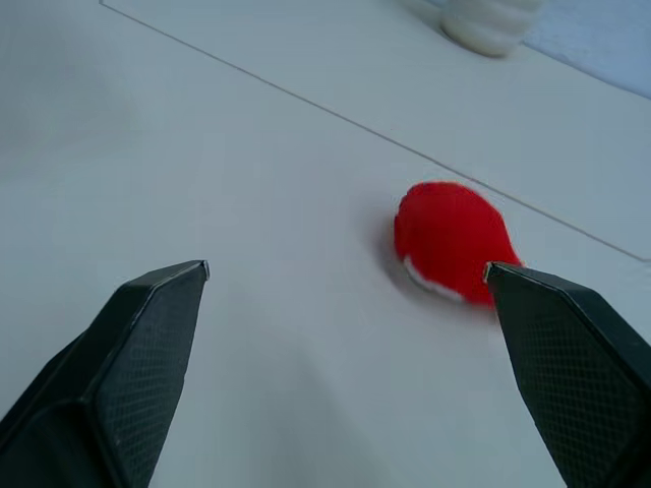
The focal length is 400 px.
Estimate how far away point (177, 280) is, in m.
0.08
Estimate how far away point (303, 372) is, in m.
0.15
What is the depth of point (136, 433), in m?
0.06
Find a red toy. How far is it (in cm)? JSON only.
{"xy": [447, 236], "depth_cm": 18.5}
